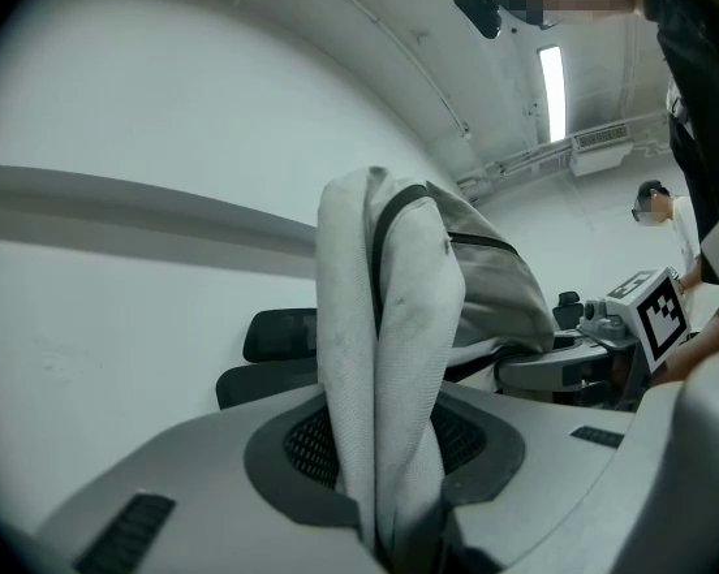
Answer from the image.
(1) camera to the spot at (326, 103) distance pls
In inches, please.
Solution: About 33.9 in.
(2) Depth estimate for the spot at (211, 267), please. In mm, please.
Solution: 549 mm.
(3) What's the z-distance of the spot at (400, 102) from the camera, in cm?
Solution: About 142.7 cm.
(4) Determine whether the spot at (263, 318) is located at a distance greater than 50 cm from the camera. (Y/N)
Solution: Y
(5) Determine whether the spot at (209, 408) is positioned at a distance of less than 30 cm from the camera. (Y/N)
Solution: N
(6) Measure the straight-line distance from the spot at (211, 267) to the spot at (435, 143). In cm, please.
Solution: About 250.9 cm, straight-line.
